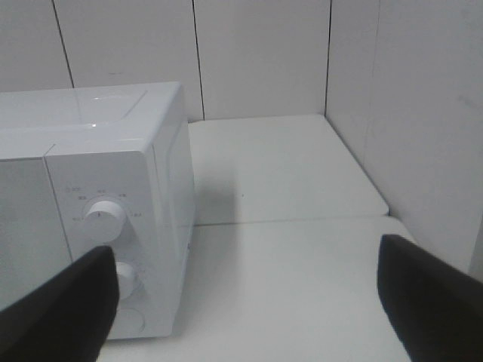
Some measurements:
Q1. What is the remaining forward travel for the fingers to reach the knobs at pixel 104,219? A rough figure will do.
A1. Along the gripper's pointing direction, the knobs at pixel 104,219 lies ahead of the fingertips by 0.15 m.

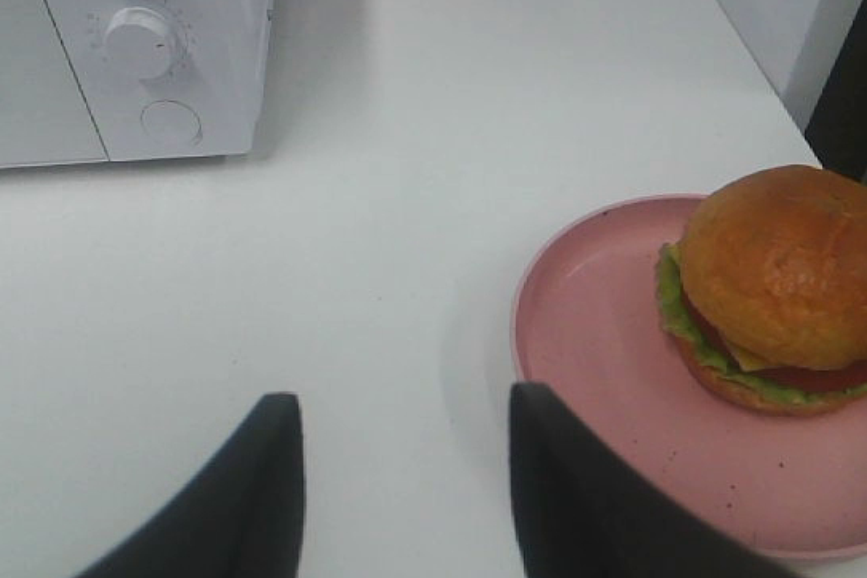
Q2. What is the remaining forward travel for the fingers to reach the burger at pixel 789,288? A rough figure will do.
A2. Along the gripper's pointing direction, the burger at pixel 789,288 lies ahead of the fingertips by 0.21 m.

